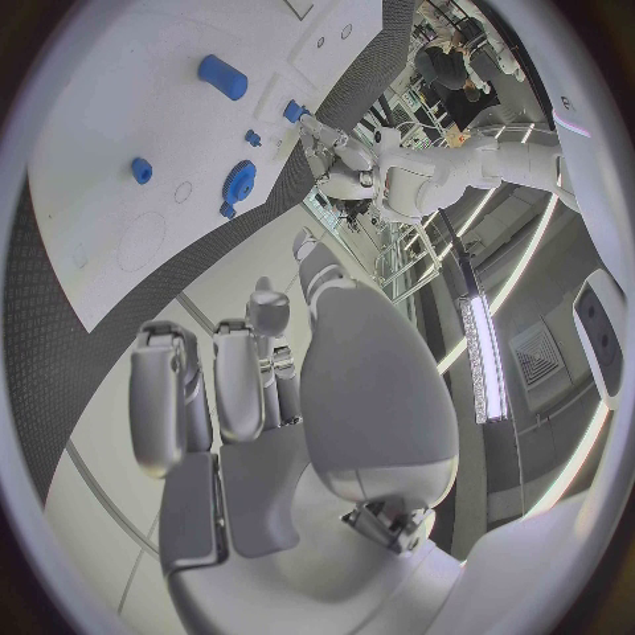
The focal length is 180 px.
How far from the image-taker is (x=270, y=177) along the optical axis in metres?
0.330

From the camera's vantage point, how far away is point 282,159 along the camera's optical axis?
311mm

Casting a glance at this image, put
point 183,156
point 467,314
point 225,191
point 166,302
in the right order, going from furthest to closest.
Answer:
point 467,314 > point 166,302 > point 225,191 > point 183,156

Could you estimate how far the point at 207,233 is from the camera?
266 mm

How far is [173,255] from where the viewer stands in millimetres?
217

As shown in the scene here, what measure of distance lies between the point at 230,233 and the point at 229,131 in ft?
0.787

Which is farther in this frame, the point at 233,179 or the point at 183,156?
the point at 233,179

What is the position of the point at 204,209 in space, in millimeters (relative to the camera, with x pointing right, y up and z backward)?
(-154, 125, -213)

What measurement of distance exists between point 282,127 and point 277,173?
125 millimetres

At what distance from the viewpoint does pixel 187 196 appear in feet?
0.535

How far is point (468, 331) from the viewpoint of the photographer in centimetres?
49.5

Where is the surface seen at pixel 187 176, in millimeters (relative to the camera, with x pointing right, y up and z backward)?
(-134, 122, -142)

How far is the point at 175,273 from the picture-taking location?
251 mm

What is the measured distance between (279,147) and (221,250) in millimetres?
232

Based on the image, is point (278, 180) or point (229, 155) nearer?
point (229, 155)

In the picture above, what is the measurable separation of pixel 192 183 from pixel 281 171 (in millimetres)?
253

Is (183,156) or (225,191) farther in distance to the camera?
(225,191)

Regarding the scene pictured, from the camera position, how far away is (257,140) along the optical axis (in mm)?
181

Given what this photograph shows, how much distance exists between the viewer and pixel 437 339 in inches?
86.07

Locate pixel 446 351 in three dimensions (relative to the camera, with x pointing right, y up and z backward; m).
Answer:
(1.869, -0.369, -2.046)

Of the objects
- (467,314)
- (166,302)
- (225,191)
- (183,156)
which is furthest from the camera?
(467,314)

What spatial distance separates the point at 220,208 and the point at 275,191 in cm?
21.5

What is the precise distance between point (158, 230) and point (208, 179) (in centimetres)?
8.0
